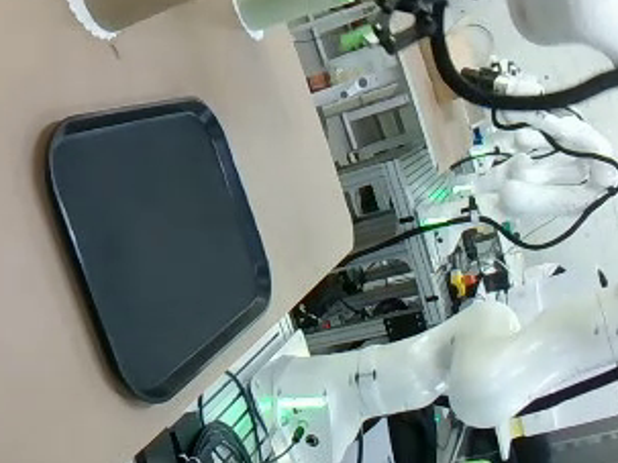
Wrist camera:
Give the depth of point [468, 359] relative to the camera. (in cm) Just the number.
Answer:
102
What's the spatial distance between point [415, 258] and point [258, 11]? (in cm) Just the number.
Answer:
165
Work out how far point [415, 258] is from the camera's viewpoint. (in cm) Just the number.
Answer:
260
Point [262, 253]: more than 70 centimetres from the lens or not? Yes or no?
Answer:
yes
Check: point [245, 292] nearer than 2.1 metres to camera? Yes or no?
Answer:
yes
